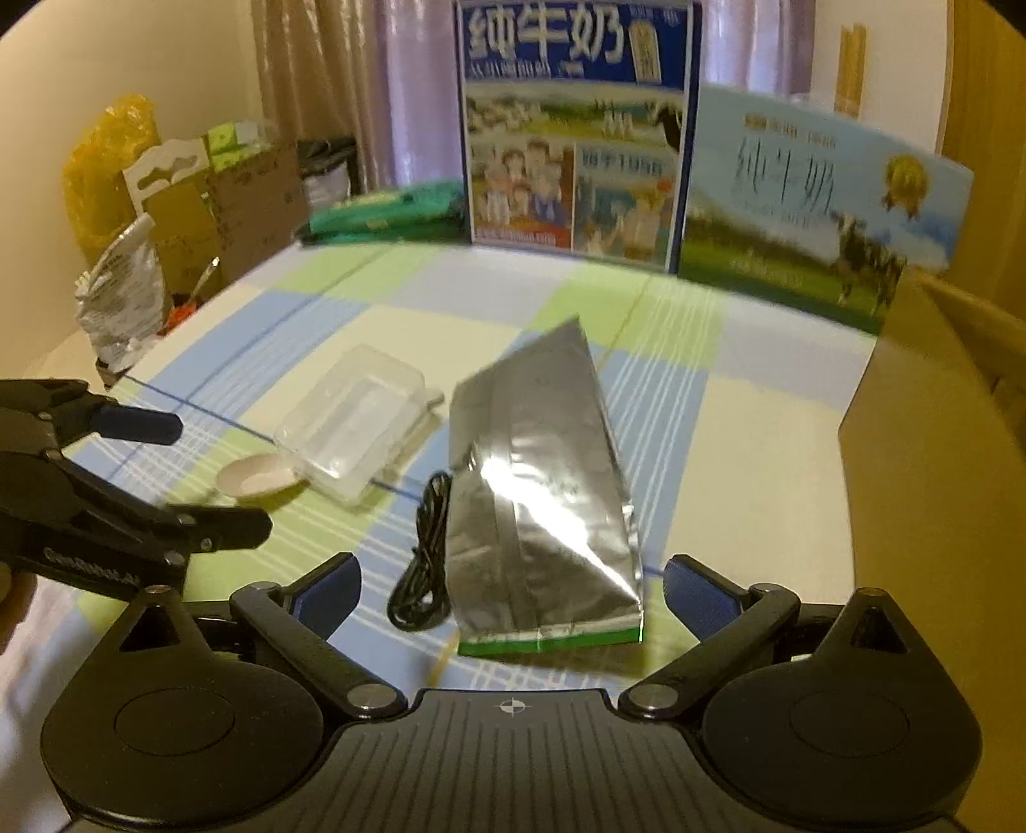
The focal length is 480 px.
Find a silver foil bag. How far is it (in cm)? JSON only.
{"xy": [539, 507], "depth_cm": 19.5}
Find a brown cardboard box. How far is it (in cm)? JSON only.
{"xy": [924, 411], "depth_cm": 16.1}
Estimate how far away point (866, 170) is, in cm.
28.0
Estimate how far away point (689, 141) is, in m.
0.34
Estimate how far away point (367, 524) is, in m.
0.25
